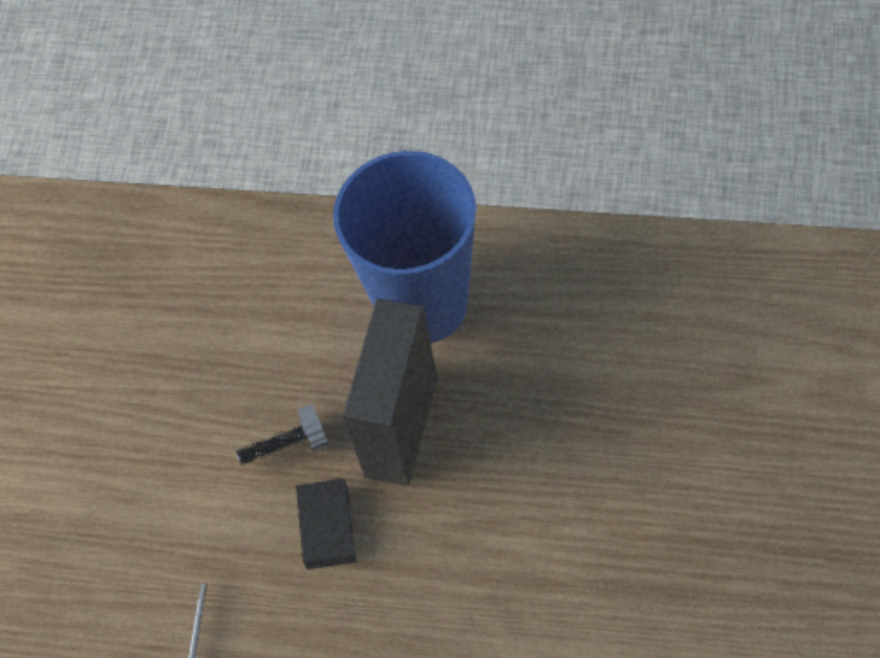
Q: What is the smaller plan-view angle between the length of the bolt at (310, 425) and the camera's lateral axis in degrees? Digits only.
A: 22
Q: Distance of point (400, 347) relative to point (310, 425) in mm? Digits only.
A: 92
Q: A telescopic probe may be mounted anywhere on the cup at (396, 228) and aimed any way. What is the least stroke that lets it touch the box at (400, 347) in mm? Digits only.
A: 9
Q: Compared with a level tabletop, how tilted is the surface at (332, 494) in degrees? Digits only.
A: 0
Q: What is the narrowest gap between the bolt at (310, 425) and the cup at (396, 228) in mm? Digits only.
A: 69
